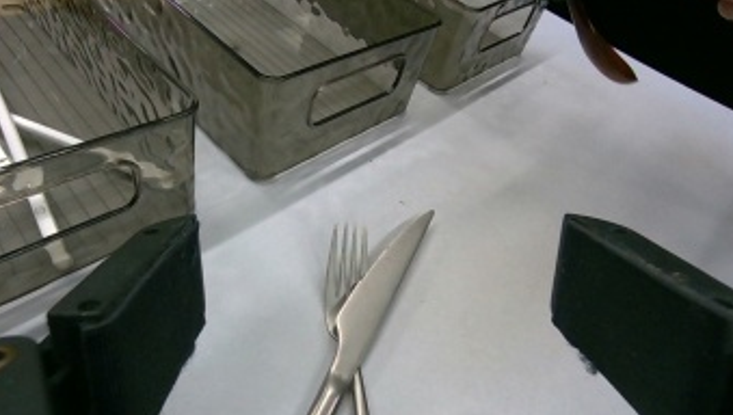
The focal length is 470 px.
Is the spot at [487, 83] nearer the camera than the spot at [334, 126], or is it the reverse?
1: the spot at [334, 126] 2: the spot at [487, 83]
-> 1
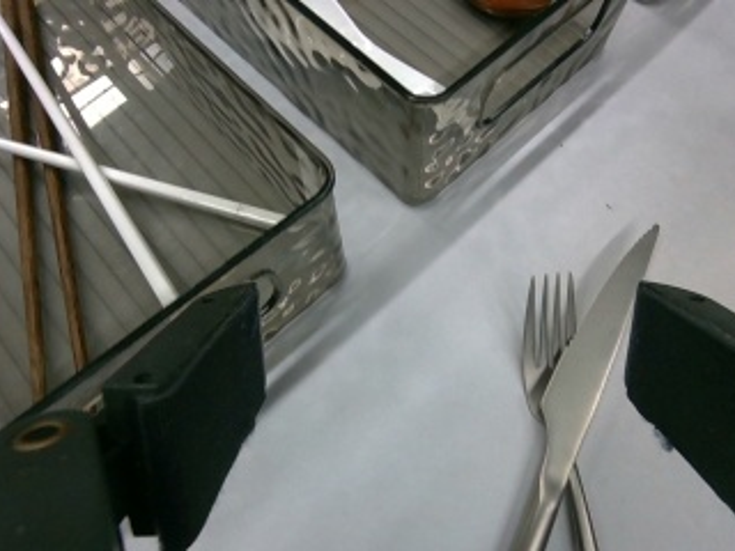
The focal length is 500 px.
Is the spot at [272, 476] nearer the camera than the spot at [593, 88], or is it the reverse?
1: the spot at [593, 88] 2: the spot at [272, 476]
-> 2
